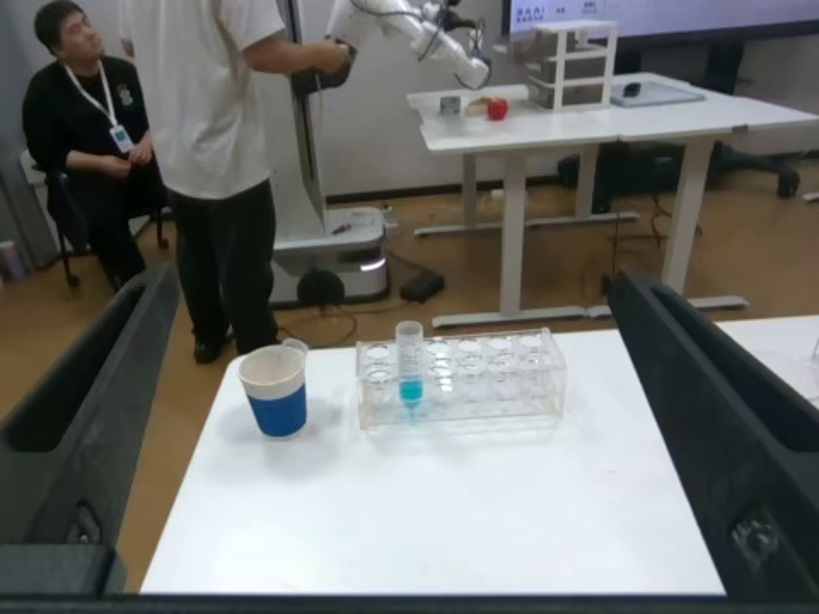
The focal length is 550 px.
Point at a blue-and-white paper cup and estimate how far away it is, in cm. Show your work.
Pixel: (275, 367)
Opposite edges: (273, 347), (273, 435)
Size in pixels = 435 - 347 = 88 px
Actual size ≈ 10.4 cm
Distance from the camera = focal length × actual size / size in pixels = 550 × 10.4 / 88 = 65.0 cm
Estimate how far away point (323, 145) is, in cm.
347.8
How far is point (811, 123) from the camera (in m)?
1.680
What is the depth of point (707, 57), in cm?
296.8
